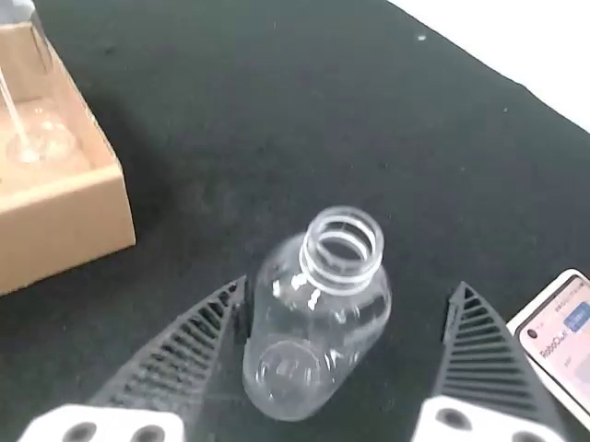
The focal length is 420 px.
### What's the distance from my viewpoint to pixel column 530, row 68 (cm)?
35.4

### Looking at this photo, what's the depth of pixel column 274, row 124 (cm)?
27.9

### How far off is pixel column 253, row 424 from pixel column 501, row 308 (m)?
0.138

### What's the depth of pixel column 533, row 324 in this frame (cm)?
21.4

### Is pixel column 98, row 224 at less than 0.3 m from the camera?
Yes

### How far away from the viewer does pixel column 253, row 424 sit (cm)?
17.4

